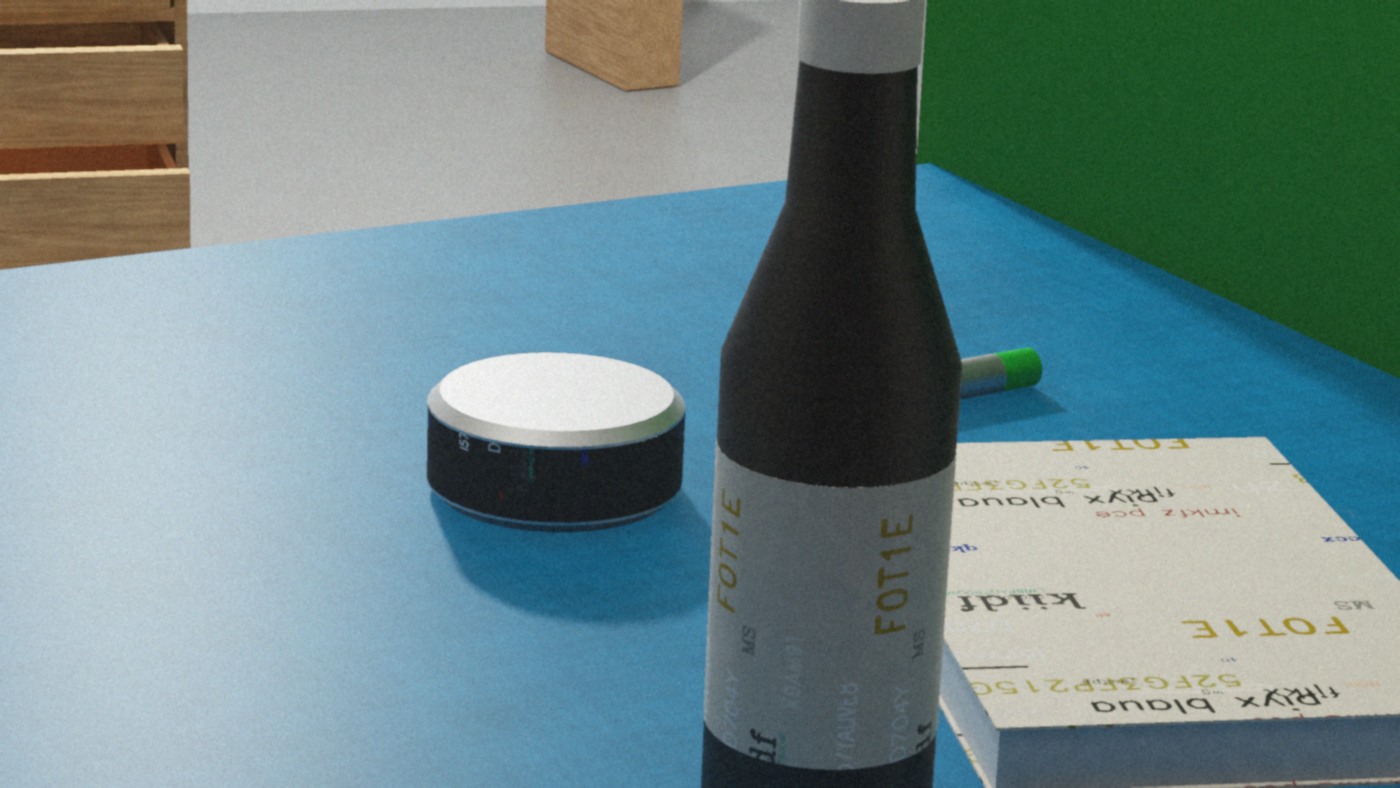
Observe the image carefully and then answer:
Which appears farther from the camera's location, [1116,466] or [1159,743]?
[1116,466]

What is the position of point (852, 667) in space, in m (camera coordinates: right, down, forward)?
(0.038, 0.067, 0.837)

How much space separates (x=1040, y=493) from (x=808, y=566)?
0.272 meters

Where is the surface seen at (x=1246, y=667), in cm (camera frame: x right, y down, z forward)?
(15.5, 7.7, 96.3)

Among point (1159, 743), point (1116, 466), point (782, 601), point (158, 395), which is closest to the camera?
point (782, 601)

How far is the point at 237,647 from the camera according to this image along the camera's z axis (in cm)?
100.0

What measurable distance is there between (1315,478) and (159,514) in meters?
0.394

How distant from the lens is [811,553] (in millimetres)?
827

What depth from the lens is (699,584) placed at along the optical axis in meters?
1.060

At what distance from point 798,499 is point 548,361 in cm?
33.5

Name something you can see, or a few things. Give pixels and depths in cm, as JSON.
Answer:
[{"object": "can", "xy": [555, 442], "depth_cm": 108.3}]

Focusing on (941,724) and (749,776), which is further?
(941,724)

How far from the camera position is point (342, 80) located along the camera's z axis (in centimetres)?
420.1

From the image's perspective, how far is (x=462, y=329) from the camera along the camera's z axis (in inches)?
50.72

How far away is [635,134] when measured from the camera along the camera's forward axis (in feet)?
13.174

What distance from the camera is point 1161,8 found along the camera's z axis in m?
1.377

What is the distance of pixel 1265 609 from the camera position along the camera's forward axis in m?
1.004

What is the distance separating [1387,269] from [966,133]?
0.283 metres
